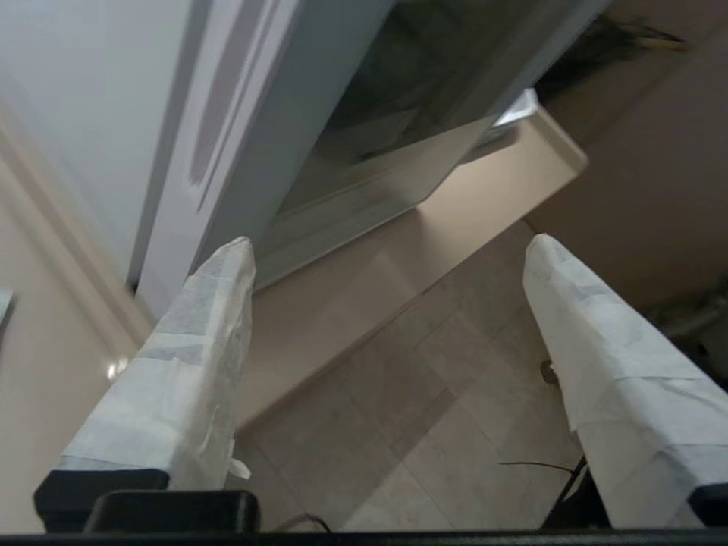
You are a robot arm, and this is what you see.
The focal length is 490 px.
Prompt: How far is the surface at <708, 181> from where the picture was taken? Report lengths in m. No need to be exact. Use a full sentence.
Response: From the viewpoint of this photo, the surface at <708, 181> is 1.7 metres away.

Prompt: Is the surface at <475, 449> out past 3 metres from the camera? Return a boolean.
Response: False

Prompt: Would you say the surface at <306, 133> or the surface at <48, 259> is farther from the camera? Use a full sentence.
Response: Between the surface at <306, 133> and the surface at <48, 259>, the object deeper in the scene is the surface at <48, 259>.

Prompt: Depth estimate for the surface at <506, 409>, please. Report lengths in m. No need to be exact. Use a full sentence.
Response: The z-distance from the camera to the surface at <506, 409> is 1.7 metres.

